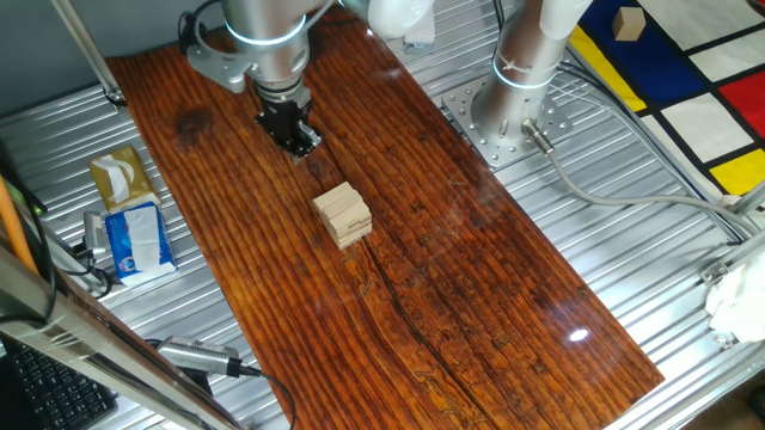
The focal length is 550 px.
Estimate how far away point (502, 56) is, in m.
1.06
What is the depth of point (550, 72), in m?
1.05
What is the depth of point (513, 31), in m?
1.00
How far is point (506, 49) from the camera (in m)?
1.04
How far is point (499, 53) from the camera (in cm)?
107.0
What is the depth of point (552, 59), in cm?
101.9
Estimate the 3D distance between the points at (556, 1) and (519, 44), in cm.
13.1
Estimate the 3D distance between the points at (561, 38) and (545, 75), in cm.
9.3
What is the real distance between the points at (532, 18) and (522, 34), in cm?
4.1
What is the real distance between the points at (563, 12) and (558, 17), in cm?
1.1
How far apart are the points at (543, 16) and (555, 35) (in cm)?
5.7
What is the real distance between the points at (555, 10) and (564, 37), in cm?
10.0
